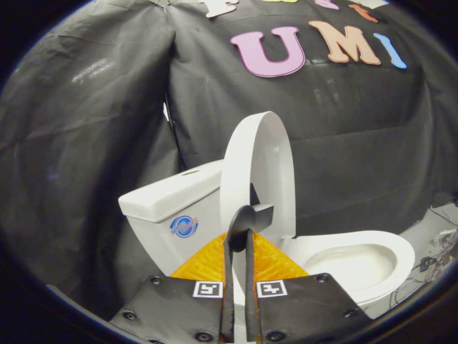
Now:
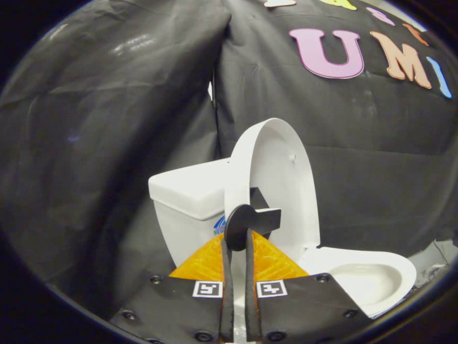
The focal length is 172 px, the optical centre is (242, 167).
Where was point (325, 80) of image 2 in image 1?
[269, 79]
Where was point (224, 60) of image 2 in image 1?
[173, 79]
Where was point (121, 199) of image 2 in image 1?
[105, 223]
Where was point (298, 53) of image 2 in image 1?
[240, 59]
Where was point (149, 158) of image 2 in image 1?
[121, 185]
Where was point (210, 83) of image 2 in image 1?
[164, 104]
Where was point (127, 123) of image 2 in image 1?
[95, 156]
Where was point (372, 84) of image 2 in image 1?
[316, 74]
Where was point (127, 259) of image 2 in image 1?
[124, 276]
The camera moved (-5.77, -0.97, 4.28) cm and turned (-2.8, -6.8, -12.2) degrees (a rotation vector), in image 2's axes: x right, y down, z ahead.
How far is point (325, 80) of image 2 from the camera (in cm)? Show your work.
Match in image 1: (269, 79)
Lens distortion: too large to triangulate
Depth by eye ≈ 53.1 cm
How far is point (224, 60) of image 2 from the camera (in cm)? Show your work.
Match in image 1: (173, 79)
Lens distortion: too large to triangulate
Depth by eye ≈ 60.4 cm
